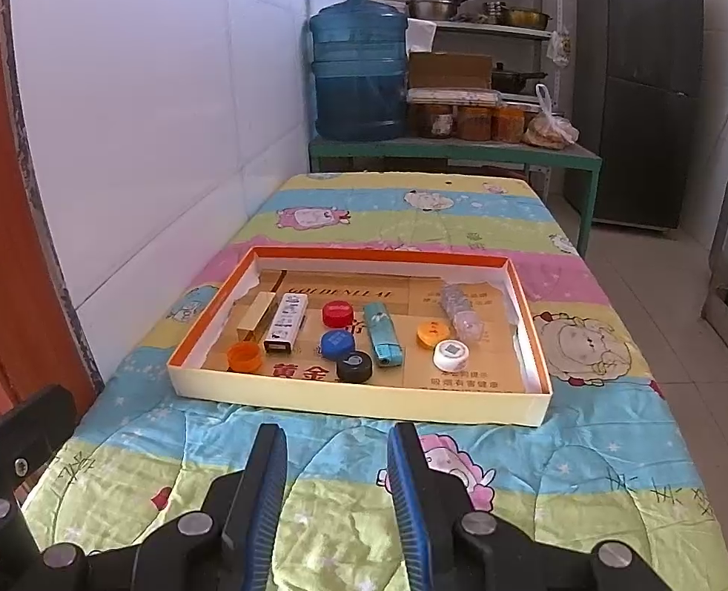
- How far is the blue cap at x=336, y=343 from where the picture was taken?
- Roughly 0.395 metres.
- Pick the nearer of the shallow cardboard tray at x=346, y=388 and the black-and-white box at x=288, y=326.
- The shallow cardboard tray, it seems.
- How far off is the white cap at x=450, y=355 from the orange cap at x=244, y=355?
- It's about 0.181 metres.
- Depth reading at the white cap at x=450, y=355?
- Close to 0.379 metres.
- What's the camera depth reading for the orange cap at x=244, y=355?
- I'd say 0.394 metres.
- checking depth order, the teal lighter at x=382, y=341 or the spot at x=680, y=583 nearer the camera?
- The closer one is the spot at x=680, y=583.
- How far off is the spot at x=53, y=232 from whoever took this picture?
- Roughly 0.300 metres from the viewpoint.
- Guess how far the spot at x=328, y=242 is from the lens.
- I'd say 0.621 metres.
